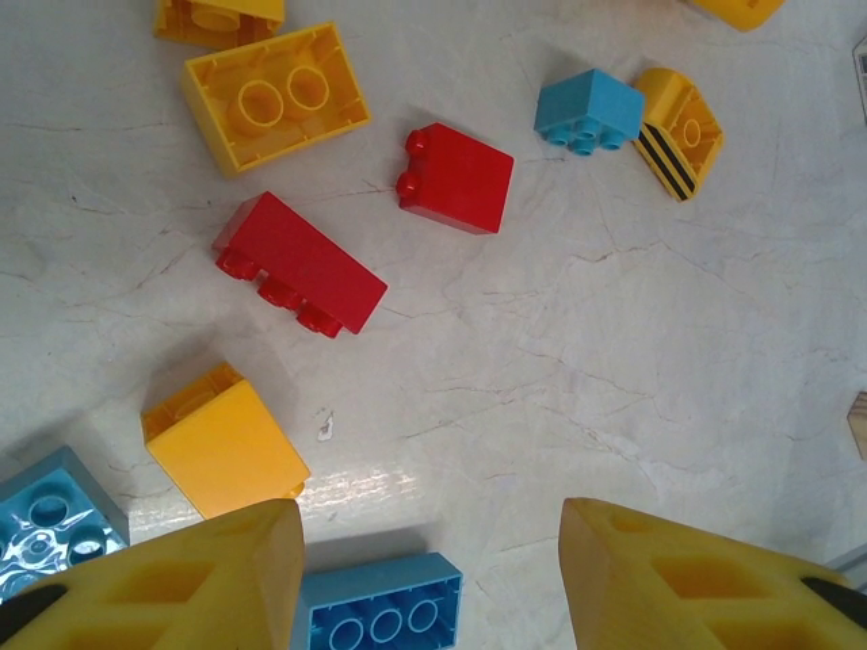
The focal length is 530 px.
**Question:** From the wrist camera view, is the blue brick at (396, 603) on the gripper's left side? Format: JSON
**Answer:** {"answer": true}

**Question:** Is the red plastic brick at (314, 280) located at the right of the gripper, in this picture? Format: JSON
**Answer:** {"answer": false}

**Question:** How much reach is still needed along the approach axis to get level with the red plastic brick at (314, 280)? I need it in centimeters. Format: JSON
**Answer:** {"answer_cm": 8.2}

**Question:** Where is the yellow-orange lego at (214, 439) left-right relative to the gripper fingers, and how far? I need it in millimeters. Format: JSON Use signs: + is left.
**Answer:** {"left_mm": 60}

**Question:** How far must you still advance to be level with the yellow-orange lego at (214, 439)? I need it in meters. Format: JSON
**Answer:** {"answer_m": 0.053}

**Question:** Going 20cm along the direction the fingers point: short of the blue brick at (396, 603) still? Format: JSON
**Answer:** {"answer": false}

